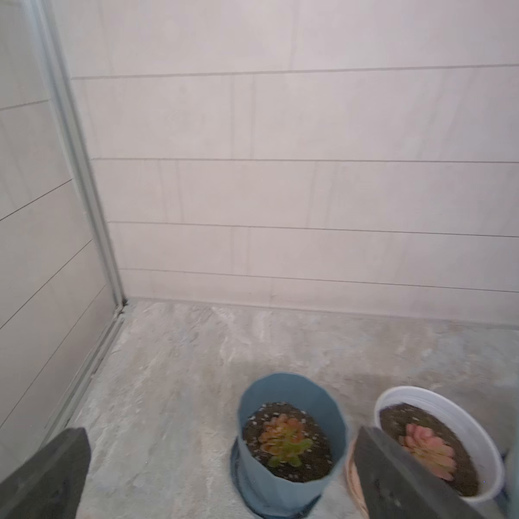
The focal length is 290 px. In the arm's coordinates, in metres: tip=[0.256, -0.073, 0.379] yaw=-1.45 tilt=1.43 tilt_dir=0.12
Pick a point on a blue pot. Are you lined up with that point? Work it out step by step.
Blue pot: pixel (282, 496)
Where the gripper would land if lowered straight down: below the image
Gap right in the image: about 0.064 m
Gap up in the image: about 0.087 m
Image right, in the arm's axes = (cos(yaw), sin(yaw)) = (cos(-1.45), sin(-1.45)) = (0.121, -0.993)
Image up, in the arm's axes = (-sin(yaw), cos(yaw)) = (0.993, 0.121)
Move = gap right * image right + gap up * image up = 0.064 * (0.121, -0.993) + 0.087 * (0.993, 0.121) = (0.094, -0.053) m
Goal = tip + move = (0.256, -0.073) + (0.094, -0.053) = (0.350, -0.126) m
Length of the move = sqrt(0.094^2 + (-0.053)^2) = 0.108 m
Lined up (within 0.02 m)? 0.108 >= 0.02, so no
